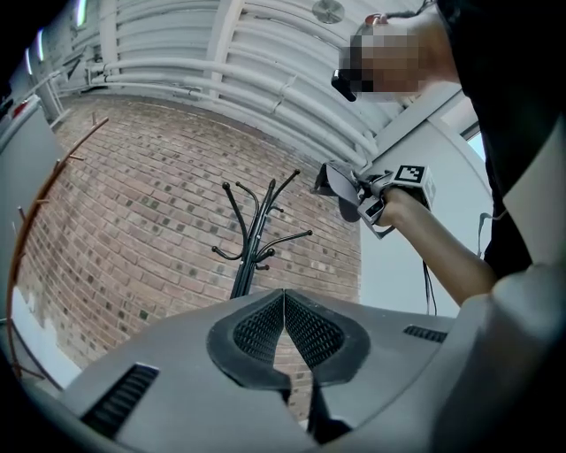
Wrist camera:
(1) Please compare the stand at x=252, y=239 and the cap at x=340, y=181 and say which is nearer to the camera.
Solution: cap
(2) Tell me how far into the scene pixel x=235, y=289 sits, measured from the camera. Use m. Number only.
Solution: 0.353
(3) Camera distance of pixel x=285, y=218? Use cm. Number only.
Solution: 87.5
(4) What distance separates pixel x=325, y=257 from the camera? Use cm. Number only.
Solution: 89.7
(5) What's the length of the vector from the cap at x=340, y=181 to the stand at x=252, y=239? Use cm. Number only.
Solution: 32.1
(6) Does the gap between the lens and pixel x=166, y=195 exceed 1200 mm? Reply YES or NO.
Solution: NO.
